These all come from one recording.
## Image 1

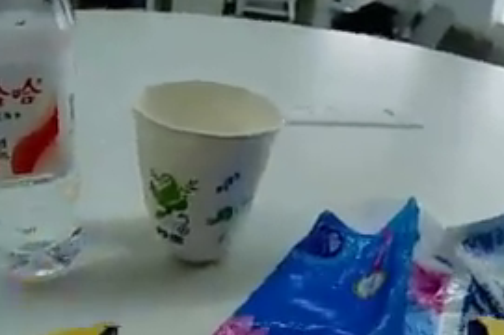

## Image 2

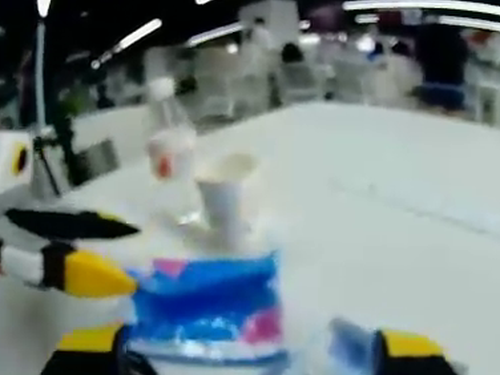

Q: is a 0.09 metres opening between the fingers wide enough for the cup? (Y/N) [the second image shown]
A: Y.
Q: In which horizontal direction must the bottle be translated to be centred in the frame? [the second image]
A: Right.
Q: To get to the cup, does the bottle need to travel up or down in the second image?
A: Down.
